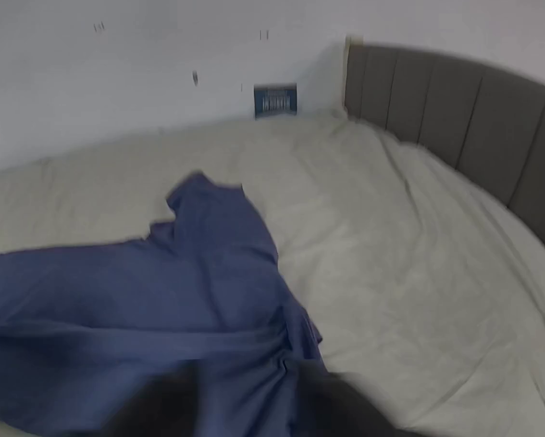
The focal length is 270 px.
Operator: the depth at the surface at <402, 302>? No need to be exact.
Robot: The depth is 0.31 meters.
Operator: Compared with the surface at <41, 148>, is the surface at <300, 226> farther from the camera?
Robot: no
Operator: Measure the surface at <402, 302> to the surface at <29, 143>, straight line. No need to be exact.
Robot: Close to 1.38 meters.
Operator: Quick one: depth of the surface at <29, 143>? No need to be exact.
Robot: I'd say 0.83 meters.
